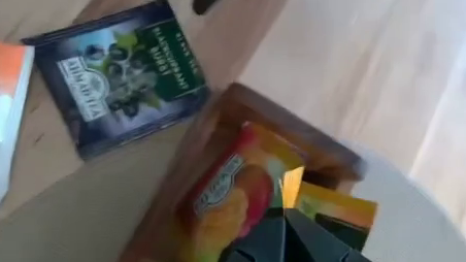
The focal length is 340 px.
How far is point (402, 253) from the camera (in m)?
0.227
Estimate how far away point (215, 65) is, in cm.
19.7
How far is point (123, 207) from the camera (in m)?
0.171
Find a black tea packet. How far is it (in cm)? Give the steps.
Location: (118, 64)
Opposite edges: (55, 99), (187, 44)
Size in the image = sqrt((187 - 55)**2 + (99 - 44)**2) = 143 px
Actual size ~ 7.4 cm
Depth = focal length * actual size / size in the image = 340 * 7.4 / 143 = 17.6 cm
